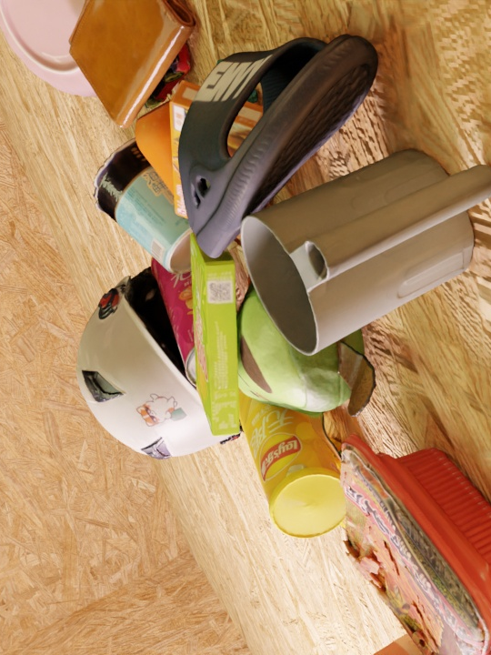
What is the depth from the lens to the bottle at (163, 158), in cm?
78.4
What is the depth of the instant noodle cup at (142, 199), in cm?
86.9
